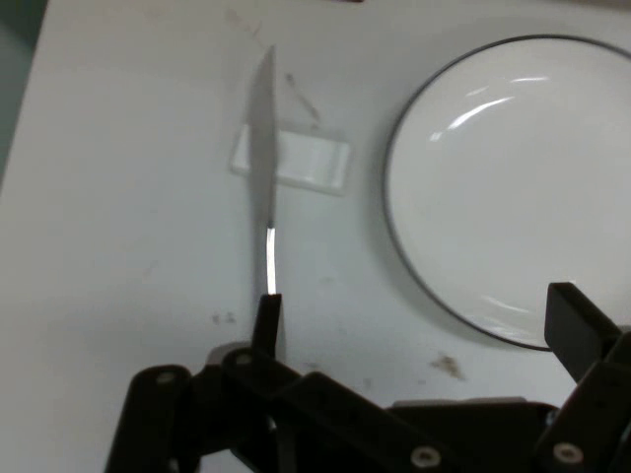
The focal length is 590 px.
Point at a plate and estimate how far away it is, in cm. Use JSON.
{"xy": [513, 188], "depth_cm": 36.2}
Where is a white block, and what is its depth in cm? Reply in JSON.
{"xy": [301, 163], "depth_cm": 37.4}
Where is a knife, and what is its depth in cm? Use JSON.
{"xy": [264, 192], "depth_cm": 38.8}
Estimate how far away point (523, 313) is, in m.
0.341
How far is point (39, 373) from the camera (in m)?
0.383
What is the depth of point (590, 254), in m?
0.348
